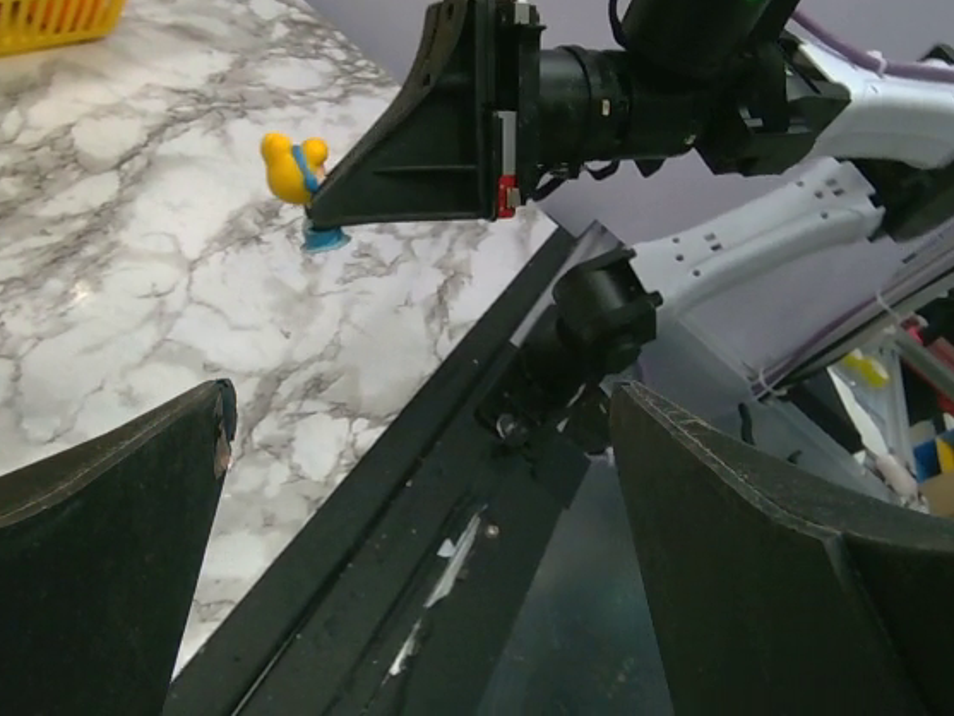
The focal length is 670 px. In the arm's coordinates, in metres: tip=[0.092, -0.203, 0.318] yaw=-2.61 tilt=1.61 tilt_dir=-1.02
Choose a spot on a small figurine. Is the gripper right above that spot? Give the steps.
Small figurine: at (293, 167)
Going straight down, the gripper lands at: (146, 692)
Offset right in the image ≈ -0.027 m (measured parallel to the ground, though from here the point appears right of the landing spot)
Offset up in the image ≈ 0.157 m
Image right, in the arm's axes = (cos(yaw), sin(yaw)) = (cos(-2.61), sin(-2.61)) = (-0.862, -0.507)
Image up, in the arm's axes = (-sin(yaw), cos(yaw)) = (0.507, -0.862)
Move = offset right × image right + offset up × image up = -0.027 × (-0.862, -0.507) + 0.157 × (0.507, -0.862) = (0.103, -0.122) m
Goal = tip + move = (0.092, -0.203) + (0.103, -0.122) = (0.195, -0.325) m
Length of the move = √(0.103² + (-0.122)²) = 0.160 m
Lined up (within 0.02 m)? 0.160 ≥ 0.02, so no
